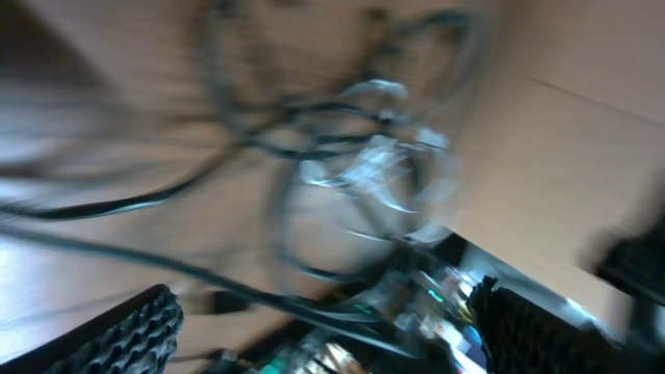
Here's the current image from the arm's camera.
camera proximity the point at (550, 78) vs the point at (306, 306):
The point at (306, 306).
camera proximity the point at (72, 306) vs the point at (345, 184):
The point at (72, 306).
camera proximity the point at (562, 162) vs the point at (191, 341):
The point at (191, 341).
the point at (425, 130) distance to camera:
38.3 centimetres.
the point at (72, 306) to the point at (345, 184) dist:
20.1 centimetres.
